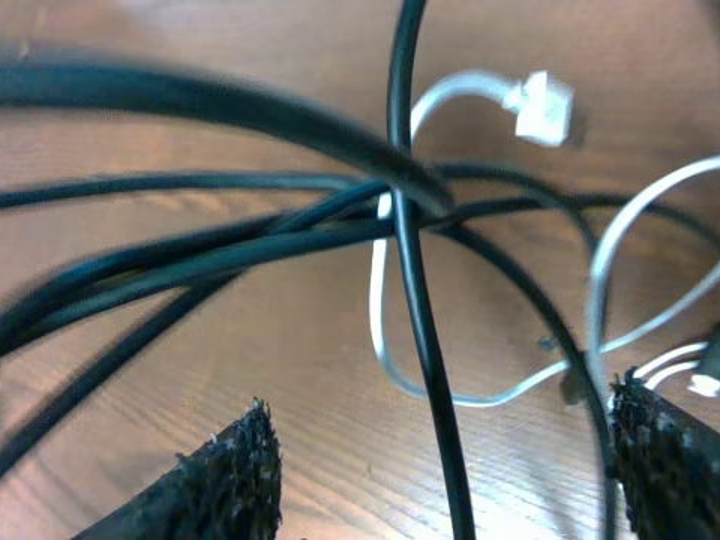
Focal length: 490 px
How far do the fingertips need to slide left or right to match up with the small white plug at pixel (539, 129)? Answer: Right 65 mm
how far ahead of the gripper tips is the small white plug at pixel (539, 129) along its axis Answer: About 231 mm
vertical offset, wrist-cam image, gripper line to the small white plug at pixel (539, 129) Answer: Up 25 mm
